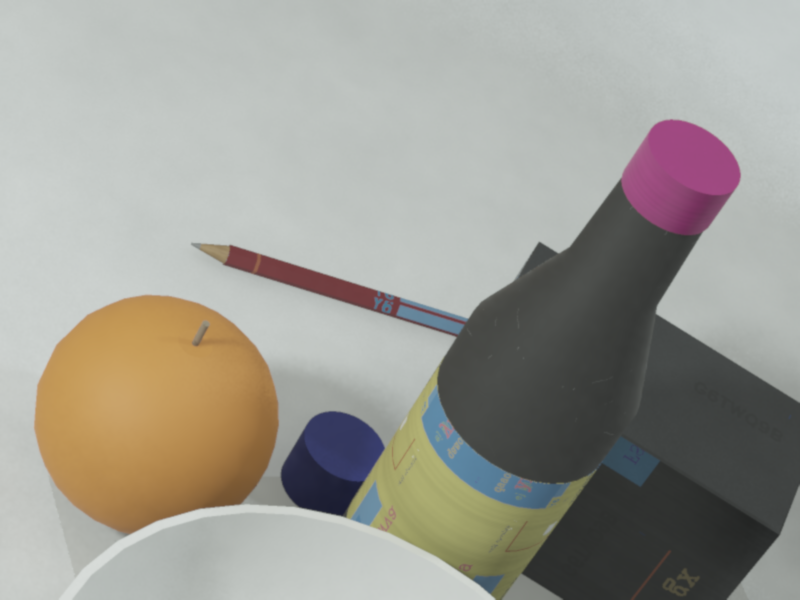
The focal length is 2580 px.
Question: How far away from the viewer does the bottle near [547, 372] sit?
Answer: 77.5 cm.

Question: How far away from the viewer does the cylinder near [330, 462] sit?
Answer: 90.0 cm.

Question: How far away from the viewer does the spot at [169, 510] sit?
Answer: 83.4 cm.

